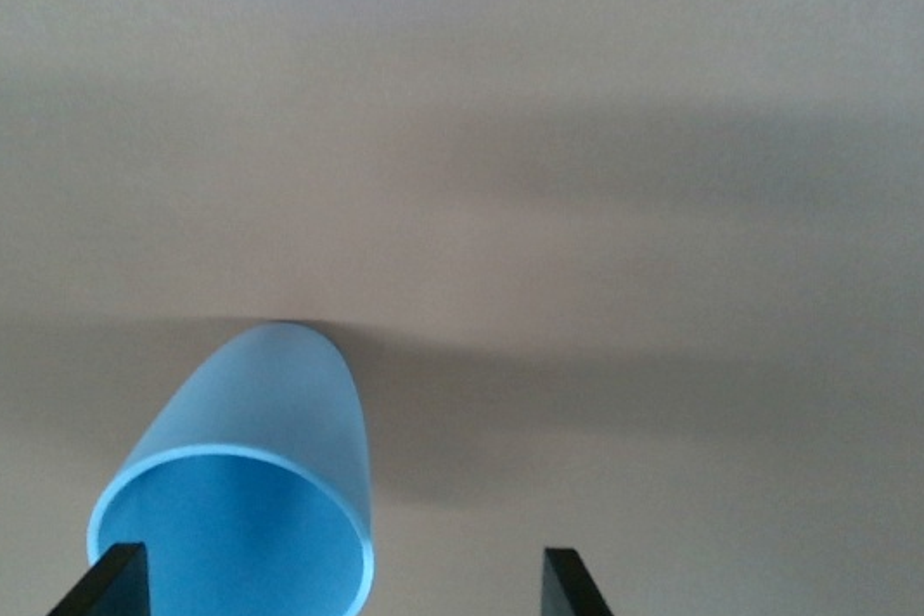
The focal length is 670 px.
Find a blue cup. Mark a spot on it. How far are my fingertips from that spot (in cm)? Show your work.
Where the fingertips would meet: pixel (351, 563), depth ≈ 16.4 cm
Blue cup: pixel (243, 490), depth ≈ 25.7 cm
Forward = object depth - fingertip depth = 25.7 - 16.4 = 9.3 cm
Right of the fingertips ≈ -4.8 cm
Down from the fingertips ≈ 0.6 cm
Distance = √(forward² + right² + down²) = √(9.3² + (-4.8)² + 0.6²) = 10.5 cm
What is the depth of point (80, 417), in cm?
29.2
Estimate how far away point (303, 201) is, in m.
0.249
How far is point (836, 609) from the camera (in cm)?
32.1
